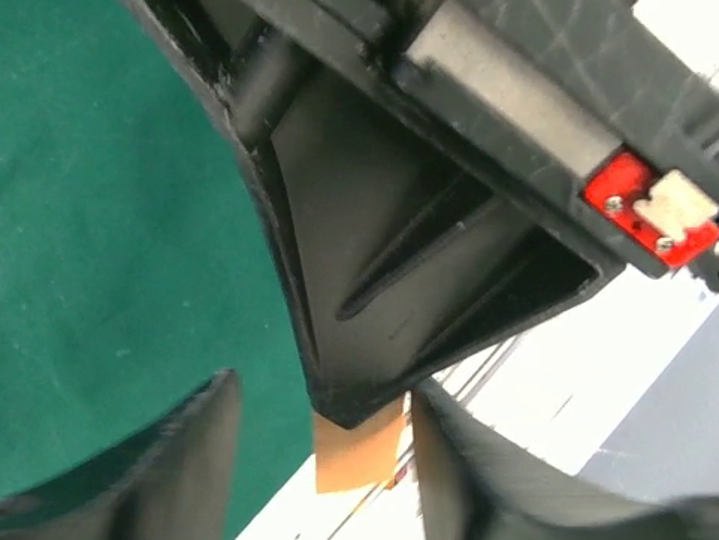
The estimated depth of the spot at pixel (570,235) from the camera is 8 cm.
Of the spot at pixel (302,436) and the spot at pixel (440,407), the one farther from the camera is the spot at pixel (302,436).
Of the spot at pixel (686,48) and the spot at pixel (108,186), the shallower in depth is the spot at pixel (108,186).
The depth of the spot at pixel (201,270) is 25 cm.
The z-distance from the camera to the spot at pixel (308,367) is 13 cm.
